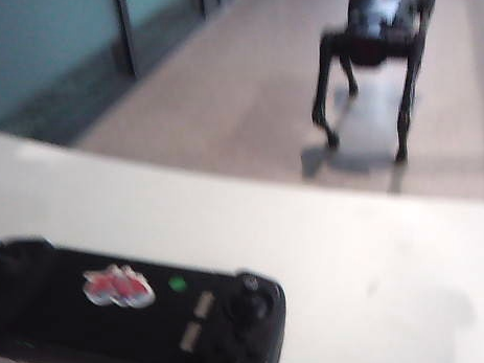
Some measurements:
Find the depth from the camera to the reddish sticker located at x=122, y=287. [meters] 0.313 m
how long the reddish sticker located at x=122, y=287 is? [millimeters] 45 mm
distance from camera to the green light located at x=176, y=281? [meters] 0.315 m
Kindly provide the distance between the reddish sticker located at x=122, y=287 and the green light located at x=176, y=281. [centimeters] 3.5 cm
